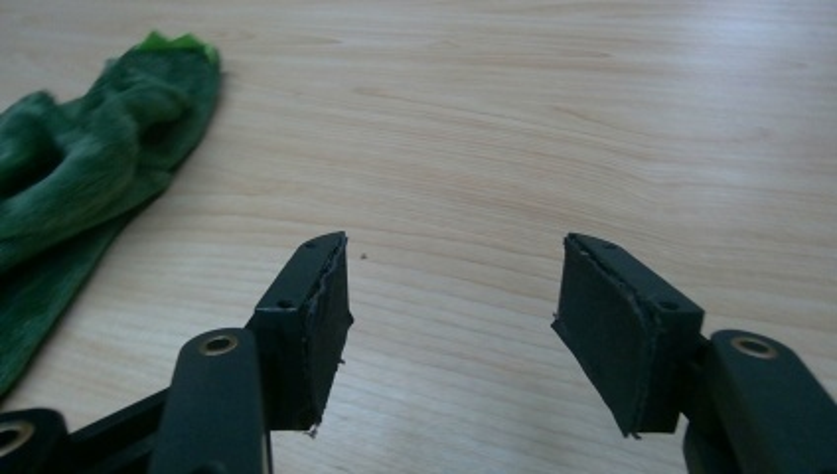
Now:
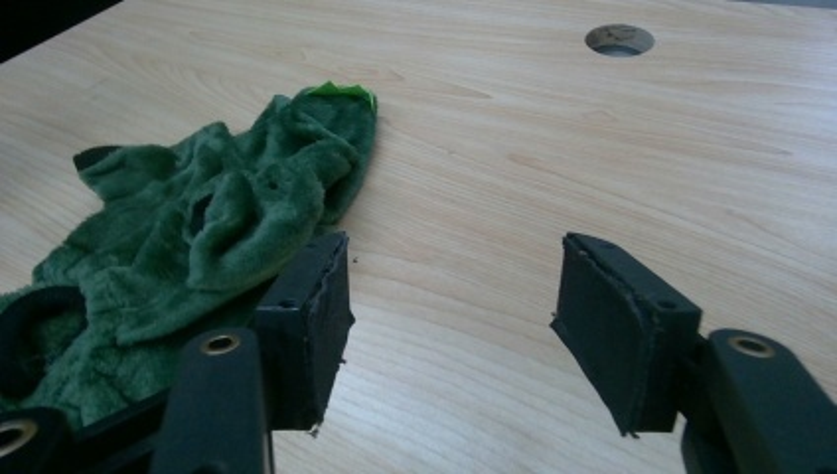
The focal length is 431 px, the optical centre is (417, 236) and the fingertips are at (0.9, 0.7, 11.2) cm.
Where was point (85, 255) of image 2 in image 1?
out of view
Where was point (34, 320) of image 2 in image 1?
out of view
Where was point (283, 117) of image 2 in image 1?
[112, 77]
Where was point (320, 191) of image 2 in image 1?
[129, 124]
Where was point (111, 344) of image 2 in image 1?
out of view
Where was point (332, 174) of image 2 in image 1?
[151, 112]
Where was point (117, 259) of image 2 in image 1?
out of view
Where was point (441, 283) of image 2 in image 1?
[279, 209]
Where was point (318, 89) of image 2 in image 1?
[146, 43]
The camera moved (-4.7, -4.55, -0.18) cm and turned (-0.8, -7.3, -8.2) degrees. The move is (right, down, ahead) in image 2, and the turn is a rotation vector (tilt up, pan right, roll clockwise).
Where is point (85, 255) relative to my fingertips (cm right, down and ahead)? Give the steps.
Same point in image 1: out of view, so can't triangulate
Depth by eye ≈ 21.7 cm
Right of the camera ≈ -16.9 cm
Down from the camera ≈ 1.0 cm
From the fingertips = (right, down, depth) − fingertips = (-16.9, 1.0, 21.7) − (0.9, 0.7, 11.2) = (-17.8, 0.3, 10.5) cm
Between the fingers? no
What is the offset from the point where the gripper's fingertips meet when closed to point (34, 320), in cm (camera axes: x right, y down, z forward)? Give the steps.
Same point in image 1: out of view, so can't triangulate
Depth by eye ≈ 19.7 cm
Right of the camera ≈ -17.7 cm
Down from the camera ≈ 3.9 cm
From the fingertips = (right, down, depth) − fingertips = (-17.7, 3.9, 19.7) − (0.9, 0.7, 11.2) = (-18.6, 3.2, 8.5) cm
Between the fingers? no
